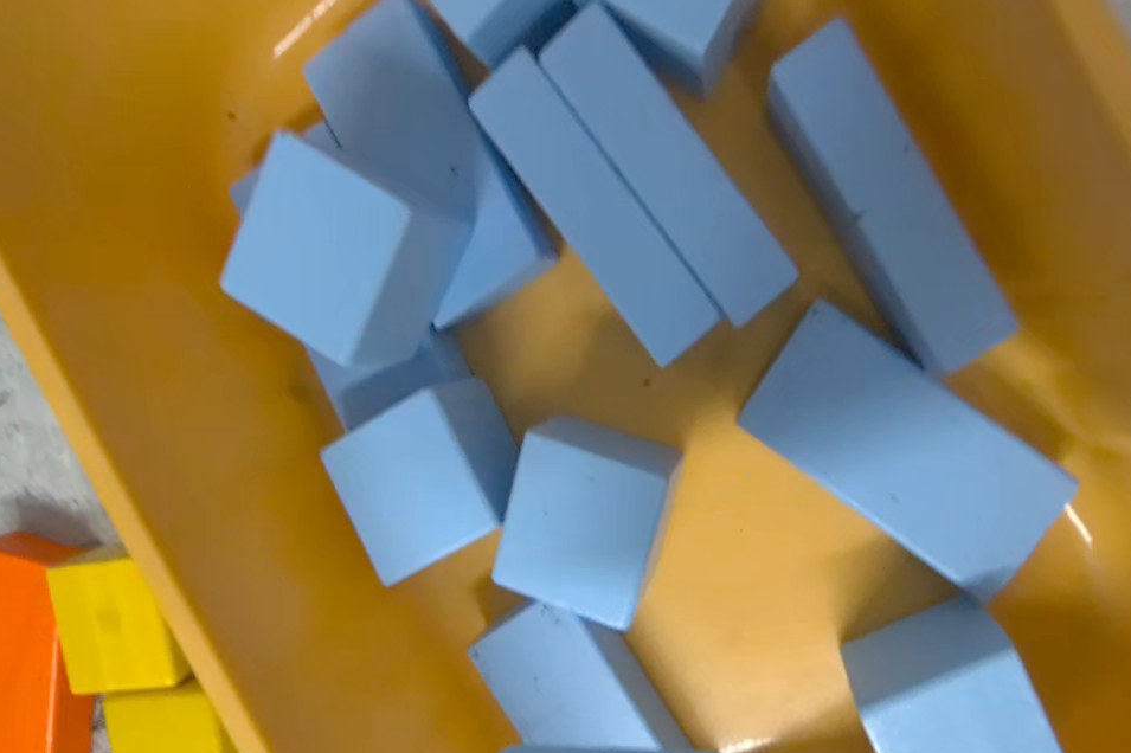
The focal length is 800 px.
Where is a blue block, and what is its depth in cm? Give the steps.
Location: (846, 411)
Opposite edges: (776, 360), (1035, 546)
Size in the image = sqrt((1035 - 776)^2 + (546 - 360)^2) = 319 px
True size: about 6.1 cm
Distance from the camera = focal length * true size / size in the image = 800 * 6.1 / 319 = 15.3 cm
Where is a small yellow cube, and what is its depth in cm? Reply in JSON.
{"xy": [120, 652], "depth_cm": 18.9}
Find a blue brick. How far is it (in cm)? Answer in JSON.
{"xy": [949, 707], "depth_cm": 15.0}
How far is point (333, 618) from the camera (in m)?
0.166
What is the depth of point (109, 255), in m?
0.161
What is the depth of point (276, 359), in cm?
18.8
